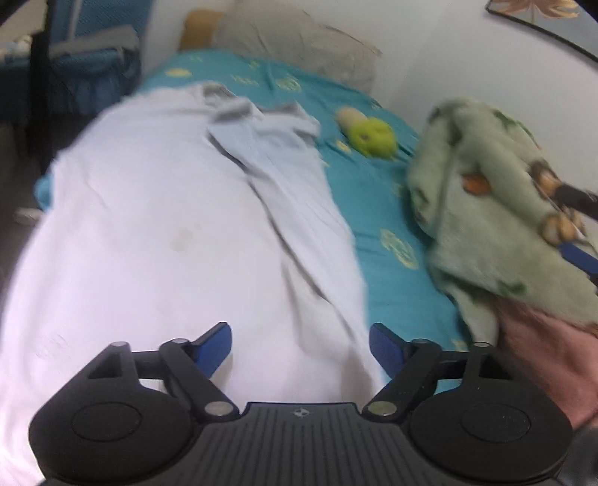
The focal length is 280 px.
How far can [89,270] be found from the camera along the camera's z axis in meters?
0.192

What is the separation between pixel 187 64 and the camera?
2.071 ft

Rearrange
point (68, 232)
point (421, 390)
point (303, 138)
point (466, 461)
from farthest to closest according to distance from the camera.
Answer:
point (303, 138), point (68, 232), point (421, 390), point (466, 461)

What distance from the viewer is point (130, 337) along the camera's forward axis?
0.588ft

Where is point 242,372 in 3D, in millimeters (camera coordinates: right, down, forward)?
(-48, 90, 206)

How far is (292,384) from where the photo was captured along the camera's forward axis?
21.2 centimetres

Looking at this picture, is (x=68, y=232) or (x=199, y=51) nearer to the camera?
(x=68, y=232)

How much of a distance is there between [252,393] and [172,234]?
16.2 centimetres

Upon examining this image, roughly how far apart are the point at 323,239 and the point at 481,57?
3.963 ft

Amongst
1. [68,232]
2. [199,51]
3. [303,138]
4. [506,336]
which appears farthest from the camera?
[199,51]

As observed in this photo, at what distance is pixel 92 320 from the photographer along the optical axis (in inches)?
6.74

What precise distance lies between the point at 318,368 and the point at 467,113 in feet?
1.500

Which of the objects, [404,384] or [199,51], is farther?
[199,51]

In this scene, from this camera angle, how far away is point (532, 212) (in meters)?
0.284

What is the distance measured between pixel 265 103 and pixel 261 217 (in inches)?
16.12

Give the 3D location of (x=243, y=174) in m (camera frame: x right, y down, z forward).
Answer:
(-0.072, -0.105, 0.323)

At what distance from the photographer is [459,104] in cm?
38.4

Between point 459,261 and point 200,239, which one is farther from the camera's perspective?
point 459,261

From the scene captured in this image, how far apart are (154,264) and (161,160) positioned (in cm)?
14.1

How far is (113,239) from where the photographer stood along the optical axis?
21.5 centimetres

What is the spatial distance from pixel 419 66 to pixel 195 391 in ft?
5.260

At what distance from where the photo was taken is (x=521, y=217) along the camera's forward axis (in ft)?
0.968

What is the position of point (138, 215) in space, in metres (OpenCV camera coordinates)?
(-0.162, -0.045, 0.238)
